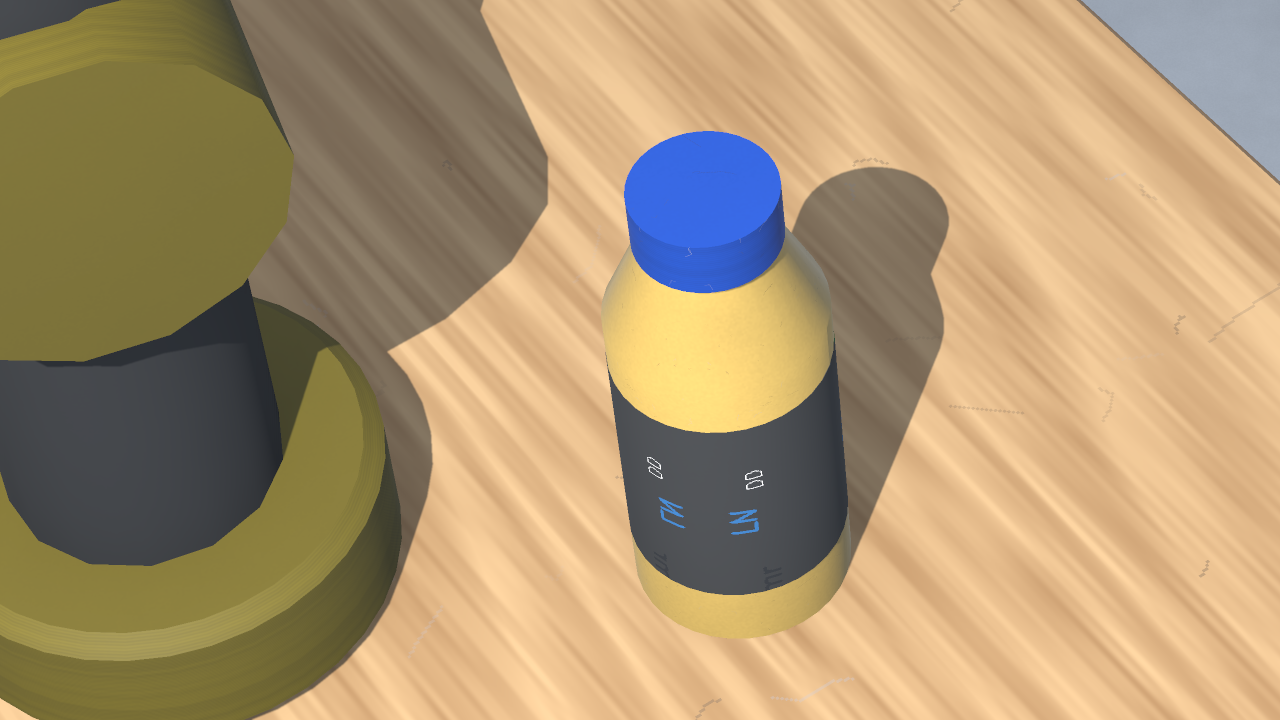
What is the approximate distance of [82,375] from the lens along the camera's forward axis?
87.6 cm

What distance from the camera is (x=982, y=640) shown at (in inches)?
36.82

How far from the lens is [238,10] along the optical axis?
1071 mm

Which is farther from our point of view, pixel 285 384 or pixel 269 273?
pixel 269 273

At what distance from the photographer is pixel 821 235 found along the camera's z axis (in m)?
1.01

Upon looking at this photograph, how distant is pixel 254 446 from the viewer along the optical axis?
3.015 feet

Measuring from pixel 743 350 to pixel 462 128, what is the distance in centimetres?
18.1

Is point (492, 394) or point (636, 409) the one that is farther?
point (492, 394)

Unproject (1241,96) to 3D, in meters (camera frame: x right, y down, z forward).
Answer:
(0.278, -0.122, 2.108)

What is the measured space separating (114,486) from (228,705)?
56mm

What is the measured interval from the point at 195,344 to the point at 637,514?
0.10 m

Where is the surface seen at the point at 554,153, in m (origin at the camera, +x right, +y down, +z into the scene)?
(-0.019, -0.047, 1.033)

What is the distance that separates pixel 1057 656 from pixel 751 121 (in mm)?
165

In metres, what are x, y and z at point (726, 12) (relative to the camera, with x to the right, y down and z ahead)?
(0.020, -0.080, 1.057)

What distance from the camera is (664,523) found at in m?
0.92

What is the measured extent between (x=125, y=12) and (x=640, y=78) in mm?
251

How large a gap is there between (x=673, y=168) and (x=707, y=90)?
17.1cm

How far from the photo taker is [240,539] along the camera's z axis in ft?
3.03

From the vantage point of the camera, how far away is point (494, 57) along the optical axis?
105.4 cm

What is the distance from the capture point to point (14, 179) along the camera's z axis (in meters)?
0.81
